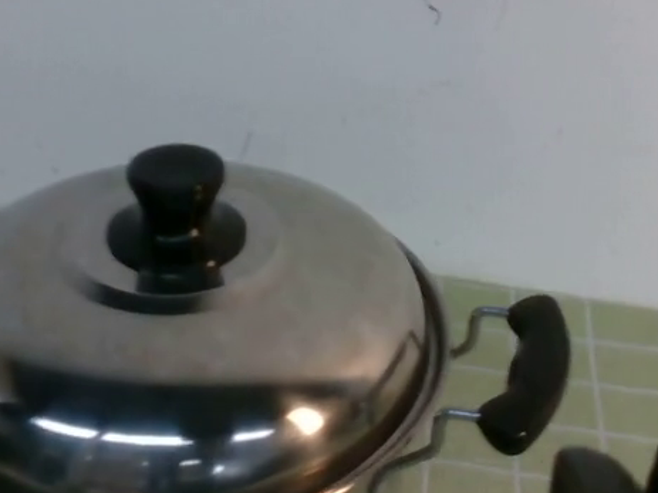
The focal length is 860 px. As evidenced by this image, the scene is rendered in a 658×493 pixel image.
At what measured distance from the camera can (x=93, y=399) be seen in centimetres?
28.0

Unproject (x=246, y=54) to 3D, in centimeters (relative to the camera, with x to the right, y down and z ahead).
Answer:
(-5.5, -12.7, 57.5)

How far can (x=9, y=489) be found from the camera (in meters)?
0.281

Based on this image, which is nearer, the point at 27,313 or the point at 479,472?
the point at 27,313

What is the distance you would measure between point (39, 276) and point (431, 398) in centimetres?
15.8

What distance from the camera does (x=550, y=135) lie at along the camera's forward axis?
555 millimetres

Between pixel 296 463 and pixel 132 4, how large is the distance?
0.386 metres

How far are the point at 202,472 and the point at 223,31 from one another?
1.193 feet

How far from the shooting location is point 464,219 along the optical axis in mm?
602

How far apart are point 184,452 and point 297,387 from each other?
1.76 inches

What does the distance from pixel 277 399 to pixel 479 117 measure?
32.0cm

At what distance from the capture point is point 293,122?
0.593m

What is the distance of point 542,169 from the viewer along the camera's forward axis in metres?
0.568

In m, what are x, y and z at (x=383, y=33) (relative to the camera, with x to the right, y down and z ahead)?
(0.033, -0.132, 0.545)

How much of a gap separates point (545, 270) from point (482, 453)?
17.5 cm

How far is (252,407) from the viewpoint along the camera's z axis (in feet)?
0.941

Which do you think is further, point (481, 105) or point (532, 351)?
point (481, 105)

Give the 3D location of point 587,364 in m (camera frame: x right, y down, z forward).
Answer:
(0.159, 0.073, 0.540)

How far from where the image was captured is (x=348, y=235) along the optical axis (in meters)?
0.371

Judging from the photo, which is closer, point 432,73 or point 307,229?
point 307,229

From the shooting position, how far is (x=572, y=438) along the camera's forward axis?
490 mm
